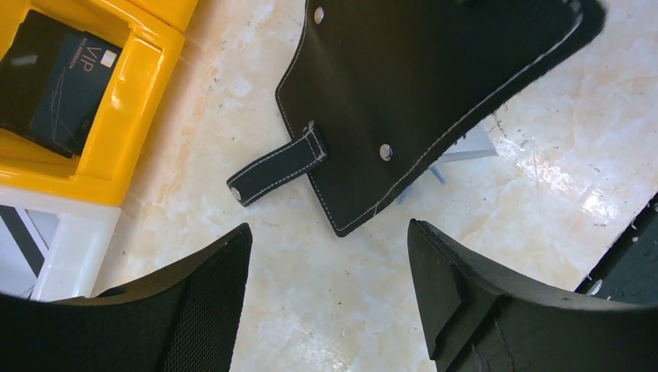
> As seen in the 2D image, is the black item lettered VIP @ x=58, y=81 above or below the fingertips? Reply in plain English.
In the 2D image, the black item lettered VIP @ x=58, y=81 is above the fingertips.
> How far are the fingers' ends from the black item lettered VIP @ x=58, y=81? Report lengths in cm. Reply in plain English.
24.9 centimeters in a straight line.
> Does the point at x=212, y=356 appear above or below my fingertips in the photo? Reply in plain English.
The point at x=212, y=356 appears below the fingertips in the photo.
